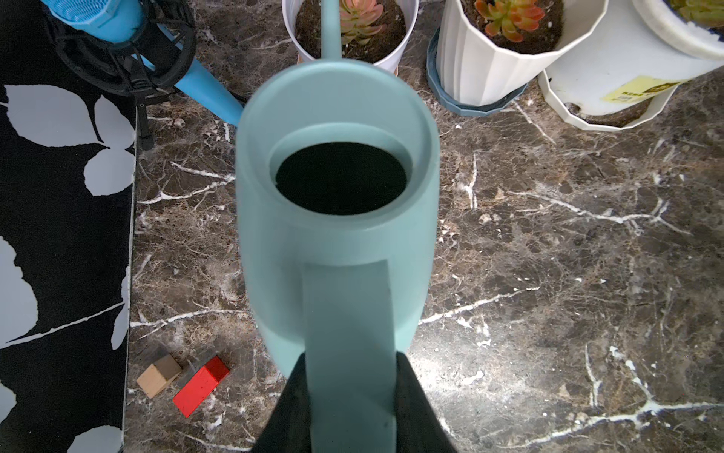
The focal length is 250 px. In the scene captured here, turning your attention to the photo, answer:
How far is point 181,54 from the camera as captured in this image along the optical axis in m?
0.20

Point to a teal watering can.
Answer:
(337, 219)

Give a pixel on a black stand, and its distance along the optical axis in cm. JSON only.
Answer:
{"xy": [140, 79], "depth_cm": 19.3}

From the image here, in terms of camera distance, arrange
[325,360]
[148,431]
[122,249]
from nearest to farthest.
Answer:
[325,360], [148,431], [122,249]

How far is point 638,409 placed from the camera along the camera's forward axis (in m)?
0.30

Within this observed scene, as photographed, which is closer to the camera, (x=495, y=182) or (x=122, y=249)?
(x=495, y=182)

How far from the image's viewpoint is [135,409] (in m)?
0.34

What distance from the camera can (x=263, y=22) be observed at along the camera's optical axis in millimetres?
369

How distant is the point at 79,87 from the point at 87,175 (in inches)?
4.32

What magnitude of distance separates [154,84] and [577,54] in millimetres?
414

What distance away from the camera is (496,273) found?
325mm

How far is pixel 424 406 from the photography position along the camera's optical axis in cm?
6.6

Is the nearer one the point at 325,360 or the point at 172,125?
the point at 325,360

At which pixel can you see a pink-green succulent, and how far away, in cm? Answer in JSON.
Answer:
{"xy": [358, 19], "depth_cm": 25.7}

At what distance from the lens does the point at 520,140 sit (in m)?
0.34

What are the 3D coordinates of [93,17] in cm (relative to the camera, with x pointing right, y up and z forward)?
(-16.4, 11.9, 15.9)

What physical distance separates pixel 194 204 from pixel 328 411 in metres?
0.38

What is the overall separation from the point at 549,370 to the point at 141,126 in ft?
1.97

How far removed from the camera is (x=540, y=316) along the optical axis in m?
0.32

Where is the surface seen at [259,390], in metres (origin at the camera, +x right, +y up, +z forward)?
(-0.126, -0.210, 0.334)
